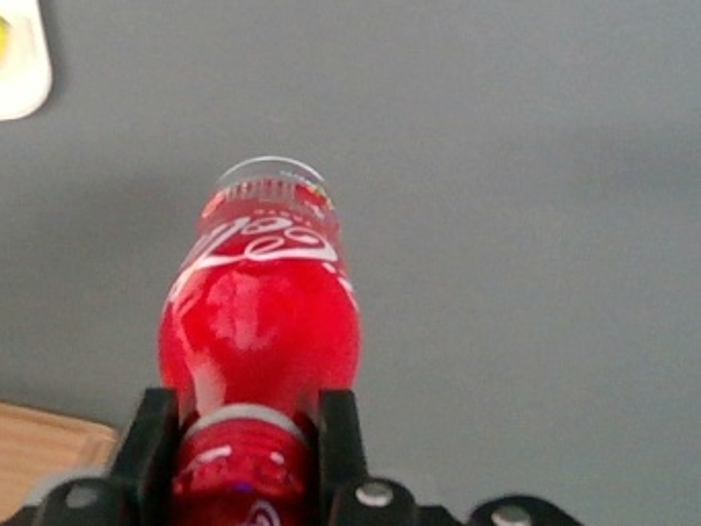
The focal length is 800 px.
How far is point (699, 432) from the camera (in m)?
0.65
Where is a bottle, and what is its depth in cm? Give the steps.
Position in the image: (262, 315)
Edge pixels: (167, 385), (350, 385)
Size in pixels = 350 - 167 = 183 px
Actual size ≈ 4.2 cm
Depth = focal length * actual size / size in pixels = 800 * 4.2 / 183 = 18.4 cm
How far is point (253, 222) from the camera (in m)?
0.22
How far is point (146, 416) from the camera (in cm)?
13.7
